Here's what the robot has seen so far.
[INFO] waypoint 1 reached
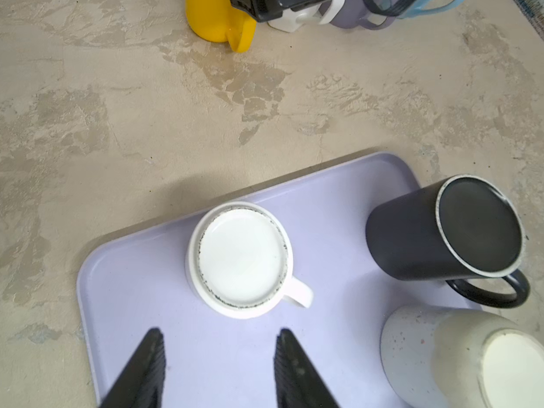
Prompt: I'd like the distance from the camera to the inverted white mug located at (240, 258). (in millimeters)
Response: about 224mm

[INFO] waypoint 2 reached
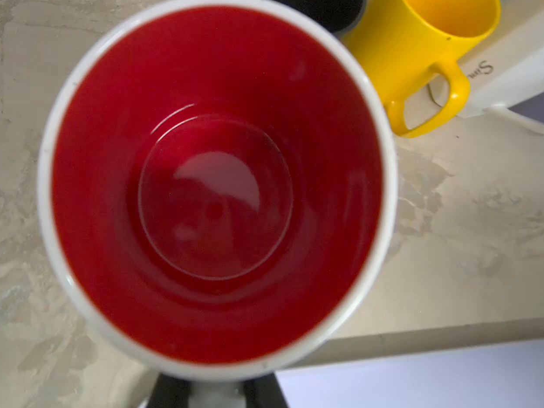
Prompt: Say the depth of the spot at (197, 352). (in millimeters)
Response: about 69mm

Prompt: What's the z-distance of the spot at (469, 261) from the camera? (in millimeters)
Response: about 292mm

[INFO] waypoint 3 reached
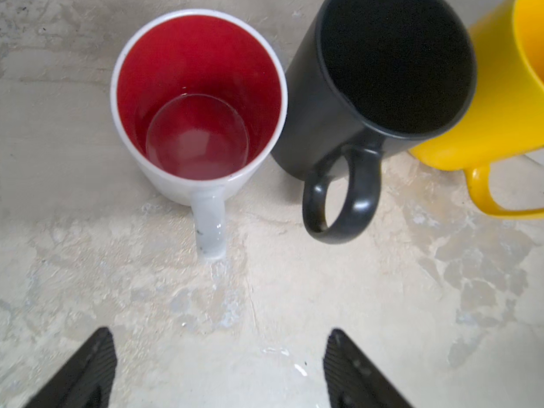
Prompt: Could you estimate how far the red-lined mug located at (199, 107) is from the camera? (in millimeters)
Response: about 206mm

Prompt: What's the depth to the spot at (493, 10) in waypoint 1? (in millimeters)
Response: about 522mm

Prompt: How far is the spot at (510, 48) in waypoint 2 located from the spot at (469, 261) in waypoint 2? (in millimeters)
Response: about 162mm

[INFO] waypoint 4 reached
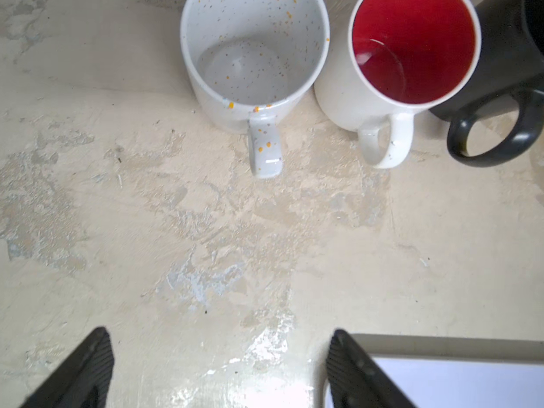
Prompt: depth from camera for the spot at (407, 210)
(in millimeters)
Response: about 285mm

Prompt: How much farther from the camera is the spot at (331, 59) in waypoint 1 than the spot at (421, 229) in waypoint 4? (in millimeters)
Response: 119mm

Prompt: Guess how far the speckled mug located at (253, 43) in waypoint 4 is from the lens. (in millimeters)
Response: about 252mm

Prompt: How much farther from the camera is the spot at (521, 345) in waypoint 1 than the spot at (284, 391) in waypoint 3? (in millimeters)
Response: 53mm

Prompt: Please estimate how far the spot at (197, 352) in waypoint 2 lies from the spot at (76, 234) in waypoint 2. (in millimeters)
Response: about 40mm

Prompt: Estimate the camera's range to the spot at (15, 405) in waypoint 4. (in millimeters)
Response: about 235mm

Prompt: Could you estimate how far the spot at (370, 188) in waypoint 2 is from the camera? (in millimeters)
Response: about 81mm

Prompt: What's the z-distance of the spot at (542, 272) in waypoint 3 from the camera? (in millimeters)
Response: about 268mm

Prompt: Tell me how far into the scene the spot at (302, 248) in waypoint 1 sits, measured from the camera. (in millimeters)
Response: about 327mm

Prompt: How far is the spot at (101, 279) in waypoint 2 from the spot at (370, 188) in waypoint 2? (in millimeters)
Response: about 72mm

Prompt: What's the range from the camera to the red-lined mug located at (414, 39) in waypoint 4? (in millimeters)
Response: about 244mm

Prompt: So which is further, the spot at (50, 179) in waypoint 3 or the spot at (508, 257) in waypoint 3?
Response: the spot at (508, 257) in waypoint 3

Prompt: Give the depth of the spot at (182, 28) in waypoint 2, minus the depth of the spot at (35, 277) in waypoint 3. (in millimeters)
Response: -96mm

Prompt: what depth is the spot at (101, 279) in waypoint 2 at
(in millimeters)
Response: about 70mm

